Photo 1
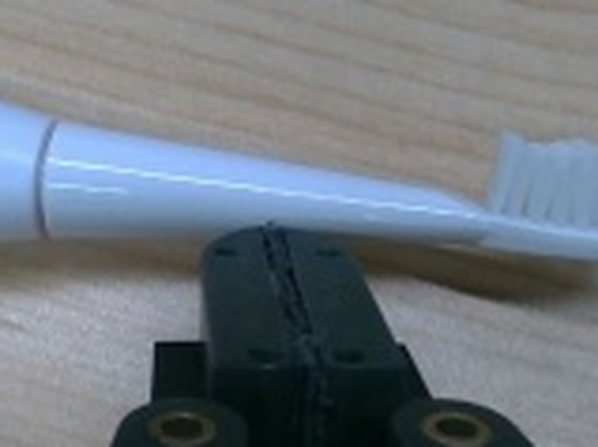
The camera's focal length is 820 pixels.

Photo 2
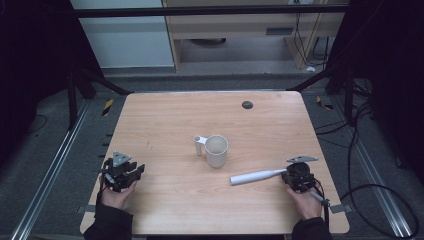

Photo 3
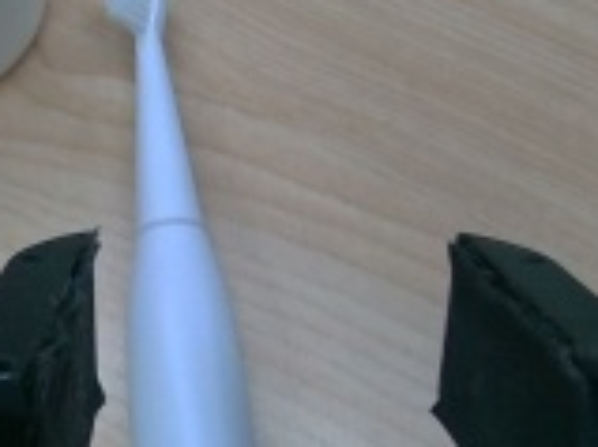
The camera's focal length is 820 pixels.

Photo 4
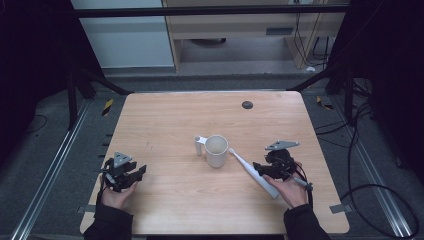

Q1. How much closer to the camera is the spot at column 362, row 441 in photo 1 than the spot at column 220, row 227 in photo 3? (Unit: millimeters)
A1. 116 mm

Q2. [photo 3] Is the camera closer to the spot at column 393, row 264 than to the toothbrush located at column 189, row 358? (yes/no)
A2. No

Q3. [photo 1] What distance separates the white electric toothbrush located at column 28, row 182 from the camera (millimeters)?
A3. Around 105 mm

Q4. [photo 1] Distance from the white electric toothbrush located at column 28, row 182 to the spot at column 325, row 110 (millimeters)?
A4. Around 47 mm

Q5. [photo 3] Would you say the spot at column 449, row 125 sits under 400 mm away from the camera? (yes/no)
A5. Yes

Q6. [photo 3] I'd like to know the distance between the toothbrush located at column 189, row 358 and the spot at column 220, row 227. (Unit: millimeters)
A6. Around 43 mm

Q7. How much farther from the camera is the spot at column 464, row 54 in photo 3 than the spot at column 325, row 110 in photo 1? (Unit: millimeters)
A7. 91 mm

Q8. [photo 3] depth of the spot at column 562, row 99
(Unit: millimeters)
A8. Around 213 mm

